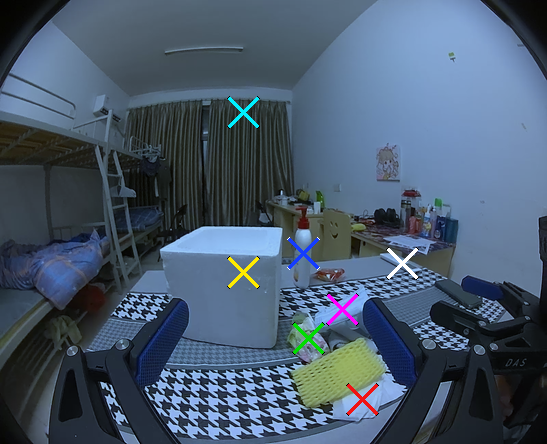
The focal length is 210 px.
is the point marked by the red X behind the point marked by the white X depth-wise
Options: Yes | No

No

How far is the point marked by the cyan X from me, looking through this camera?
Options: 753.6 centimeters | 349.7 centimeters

349.7 centimeters

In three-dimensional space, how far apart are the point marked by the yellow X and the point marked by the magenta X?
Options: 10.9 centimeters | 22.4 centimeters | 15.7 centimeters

15.7 centimeters

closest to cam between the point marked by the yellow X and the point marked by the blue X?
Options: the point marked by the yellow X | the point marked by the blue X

the point marked by the yellow X

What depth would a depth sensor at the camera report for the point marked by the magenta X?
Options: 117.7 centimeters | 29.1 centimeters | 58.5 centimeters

29.1 centimeters

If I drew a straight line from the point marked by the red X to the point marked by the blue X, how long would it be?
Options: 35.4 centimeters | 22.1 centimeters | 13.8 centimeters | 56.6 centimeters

35.4 centimeters

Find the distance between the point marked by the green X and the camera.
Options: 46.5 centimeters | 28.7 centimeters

28.7 centimeters

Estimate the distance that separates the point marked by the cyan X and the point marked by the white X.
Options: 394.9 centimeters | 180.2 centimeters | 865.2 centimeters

394.9 centimeters

